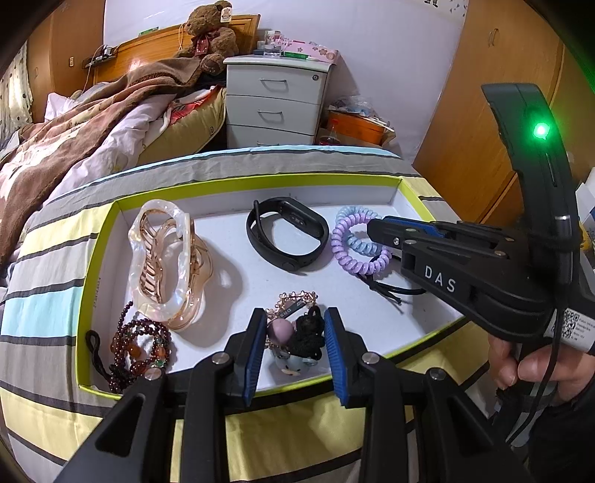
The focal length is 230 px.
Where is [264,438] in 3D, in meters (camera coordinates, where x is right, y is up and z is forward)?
(-0.016, -0.101, 0.096)

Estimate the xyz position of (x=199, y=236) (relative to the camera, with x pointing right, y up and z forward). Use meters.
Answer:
(-0.075, 0.016, 0.170)

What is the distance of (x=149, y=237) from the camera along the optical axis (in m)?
0.129

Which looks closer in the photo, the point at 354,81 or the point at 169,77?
the point at 169,77

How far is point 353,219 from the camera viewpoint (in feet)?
0.630

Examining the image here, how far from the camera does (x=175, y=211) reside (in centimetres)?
13.5

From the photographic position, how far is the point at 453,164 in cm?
72.7

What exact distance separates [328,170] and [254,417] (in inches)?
9.98

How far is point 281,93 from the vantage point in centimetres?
70.0

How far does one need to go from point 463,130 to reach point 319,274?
3.174ft

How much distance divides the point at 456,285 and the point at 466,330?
0.402 feet

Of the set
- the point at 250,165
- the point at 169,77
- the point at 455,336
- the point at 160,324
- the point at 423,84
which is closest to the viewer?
the point at 160,324

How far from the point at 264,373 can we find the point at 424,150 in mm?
1366

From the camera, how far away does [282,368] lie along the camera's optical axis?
0.114m

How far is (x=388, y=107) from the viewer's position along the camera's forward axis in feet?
3.317

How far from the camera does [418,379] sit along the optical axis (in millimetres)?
66

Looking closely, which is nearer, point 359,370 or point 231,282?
point 359,370
